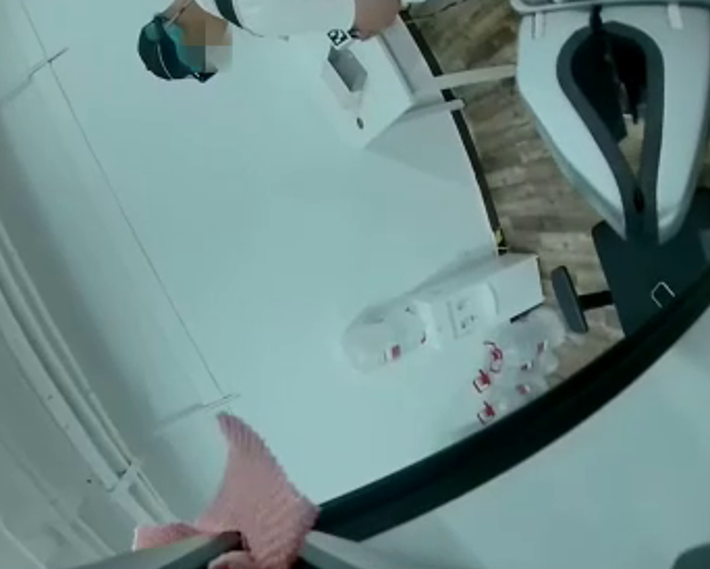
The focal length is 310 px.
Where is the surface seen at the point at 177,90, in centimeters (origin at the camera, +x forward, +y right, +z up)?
(151.6, -87.4, 115.0)

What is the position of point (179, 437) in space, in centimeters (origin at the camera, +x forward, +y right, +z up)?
(168.7, -114.0, -100.4)

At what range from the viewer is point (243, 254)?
5.697 ft

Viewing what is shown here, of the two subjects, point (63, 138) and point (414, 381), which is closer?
point (63, 138)

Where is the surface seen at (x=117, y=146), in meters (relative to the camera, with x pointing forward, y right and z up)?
(1.424, -1.224, 0.867)

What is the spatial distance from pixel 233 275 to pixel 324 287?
1.792 feet

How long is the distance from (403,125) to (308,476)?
245.3cm

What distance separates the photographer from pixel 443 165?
6.893 ft

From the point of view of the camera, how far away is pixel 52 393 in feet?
2.94

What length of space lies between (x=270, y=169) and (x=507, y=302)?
1.58 metres

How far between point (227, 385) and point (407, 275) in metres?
1.34

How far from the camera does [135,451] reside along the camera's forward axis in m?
1.57

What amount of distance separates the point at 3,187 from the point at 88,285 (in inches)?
34.86

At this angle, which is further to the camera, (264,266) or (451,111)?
(451,111)

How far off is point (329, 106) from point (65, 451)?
258.7 cm

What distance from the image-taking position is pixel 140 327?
1552 mm

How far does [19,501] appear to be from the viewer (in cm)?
72.7

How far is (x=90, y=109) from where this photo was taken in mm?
1344

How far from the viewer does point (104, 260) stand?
1.45 metres

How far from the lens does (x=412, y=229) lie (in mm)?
2071

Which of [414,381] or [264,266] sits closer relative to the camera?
[264,266]
